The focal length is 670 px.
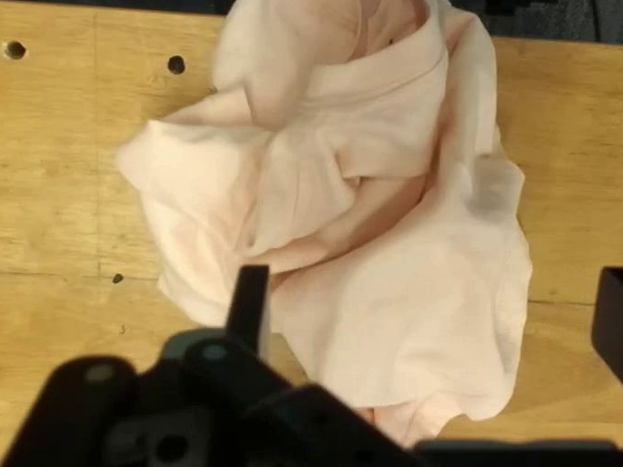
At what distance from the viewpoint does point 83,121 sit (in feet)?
1.137

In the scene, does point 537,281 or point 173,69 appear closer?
point 173,69

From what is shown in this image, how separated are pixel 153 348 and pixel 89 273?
56mm

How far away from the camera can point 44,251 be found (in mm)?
366

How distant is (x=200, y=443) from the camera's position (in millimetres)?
106

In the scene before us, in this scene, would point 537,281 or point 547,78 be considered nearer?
point 547,78

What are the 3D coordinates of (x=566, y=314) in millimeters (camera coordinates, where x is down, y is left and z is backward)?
(46, -145, -382)

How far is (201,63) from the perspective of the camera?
340mm

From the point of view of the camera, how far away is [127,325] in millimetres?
379

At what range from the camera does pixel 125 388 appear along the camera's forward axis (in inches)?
4.10

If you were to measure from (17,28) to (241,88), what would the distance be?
0.120 metres

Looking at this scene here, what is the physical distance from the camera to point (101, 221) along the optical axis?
362mm

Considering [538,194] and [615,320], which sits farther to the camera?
[538,194]

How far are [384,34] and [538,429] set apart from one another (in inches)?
9.79

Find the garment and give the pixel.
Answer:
(398,308)

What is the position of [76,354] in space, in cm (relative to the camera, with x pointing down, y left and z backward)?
(6.9, 13.3, -38.2)

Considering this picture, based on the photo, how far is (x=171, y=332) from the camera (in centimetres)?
38.0

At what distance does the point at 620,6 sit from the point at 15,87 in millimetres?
1092
